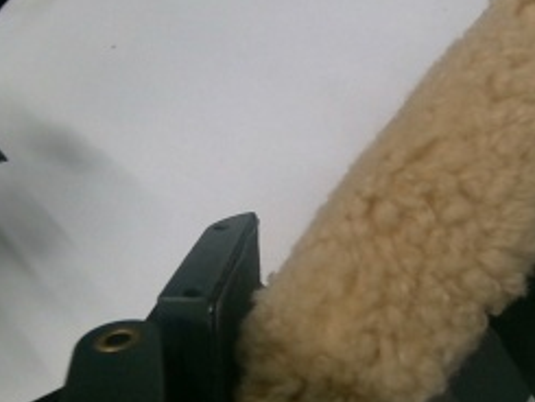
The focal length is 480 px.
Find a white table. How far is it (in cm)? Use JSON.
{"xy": [201, 77], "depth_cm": 26.9}
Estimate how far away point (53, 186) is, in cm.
28.3
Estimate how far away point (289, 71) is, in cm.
24.8
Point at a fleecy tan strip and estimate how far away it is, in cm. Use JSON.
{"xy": [483, 162], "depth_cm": 9.7}
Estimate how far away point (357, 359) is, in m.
0.081
